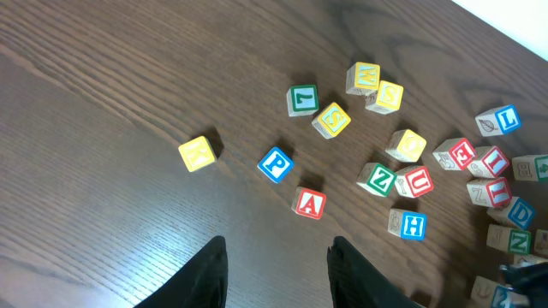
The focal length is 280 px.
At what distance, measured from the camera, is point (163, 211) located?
322 millimetres

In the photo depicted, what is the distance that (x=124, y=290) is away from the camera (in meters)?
0.314

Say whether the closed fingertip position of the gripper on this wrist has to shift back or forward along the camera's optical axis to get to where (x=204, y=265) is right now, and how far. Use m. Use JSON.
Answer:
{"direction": "back", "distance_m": 0.024}

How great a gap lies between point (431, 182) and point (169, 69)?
34.1 cm

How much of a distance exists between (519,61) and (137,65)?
50.7cm

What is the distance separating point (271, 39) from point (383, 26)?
0.493 ft

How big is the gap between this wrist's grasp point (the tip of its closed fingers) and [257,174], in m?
0.242

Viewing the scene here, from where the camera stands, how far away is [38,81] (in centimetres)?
31.2

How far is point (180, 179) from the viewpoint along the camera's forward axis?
0.326 meters

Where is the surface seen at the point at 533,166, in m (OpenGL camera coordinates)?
(0.328, -0.016, -0.351)

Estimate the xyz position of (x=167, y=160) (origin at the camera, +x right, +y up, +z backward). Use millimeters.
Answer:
(-127, -7, -325)

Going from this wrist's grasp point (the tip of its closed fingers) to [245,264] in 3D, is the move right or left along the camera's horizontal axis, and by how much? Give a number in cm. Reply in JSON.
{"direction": "left", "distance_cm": 3.6}

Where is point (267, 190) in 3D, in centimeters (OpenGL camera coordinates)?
(-1.0, -4.4, -33.7)

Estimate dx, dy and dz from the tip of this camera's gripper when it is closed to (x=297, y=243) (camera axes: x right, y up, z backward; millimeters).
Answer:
(27, -75, -243)

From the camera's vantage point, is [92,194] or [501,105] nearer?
[92,194]

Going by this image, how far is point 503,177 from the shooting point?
342 mm

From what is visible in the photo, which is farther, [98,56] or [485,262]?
[485,262]

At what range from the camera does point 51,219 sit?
0.308m

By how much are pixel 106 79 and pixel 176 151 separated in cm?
11.6

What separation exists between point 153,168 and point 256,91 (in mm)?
152

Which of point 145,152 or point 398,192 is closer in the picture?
point 145,152

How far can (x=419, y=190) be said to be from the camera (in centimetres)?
32.8

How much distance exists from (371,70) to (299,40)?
9.7 centimetres

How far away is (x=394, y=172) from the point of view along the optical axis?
0.357 metres

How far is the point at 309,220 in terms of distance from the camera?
342 mm
